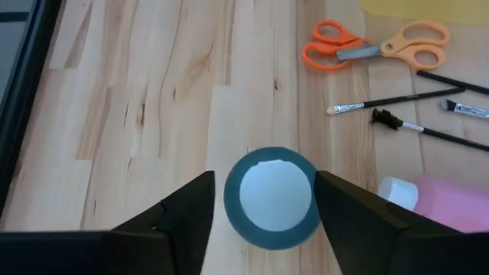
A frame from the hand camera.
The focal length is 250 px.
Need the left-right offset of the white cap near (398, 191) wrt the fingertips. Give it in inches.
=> Right: 4.7 inches.
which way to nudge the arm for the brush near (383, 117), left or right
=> Right.
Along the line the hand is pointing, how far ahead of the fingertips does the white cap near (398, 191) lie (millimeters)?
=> 86 millimeters.
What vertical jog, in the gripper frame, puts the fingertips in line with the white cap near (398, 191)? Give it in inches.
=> Down: 2.3 inches.
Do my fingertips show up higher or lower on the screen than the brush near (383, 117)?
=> Lower.
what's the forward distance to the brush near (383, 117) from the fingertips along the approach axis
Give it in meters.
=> 0.153 meters.
